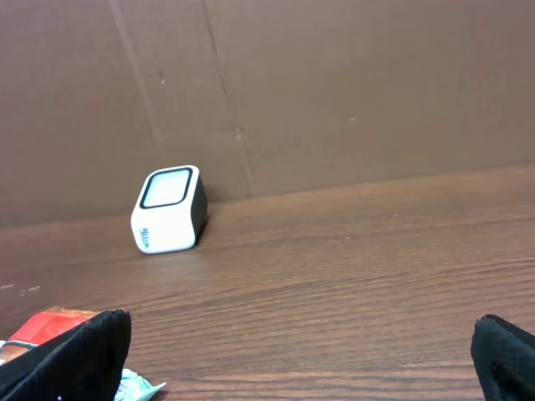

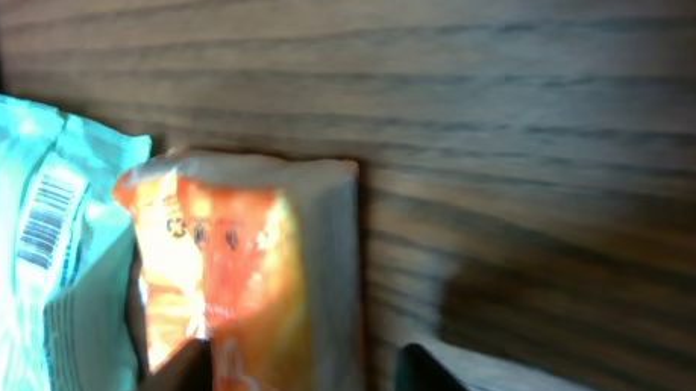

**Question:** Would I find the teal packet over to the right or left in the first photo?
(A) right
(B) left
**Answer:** B

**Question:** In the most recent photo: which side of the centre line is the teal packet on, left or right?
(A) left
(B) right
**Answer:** A

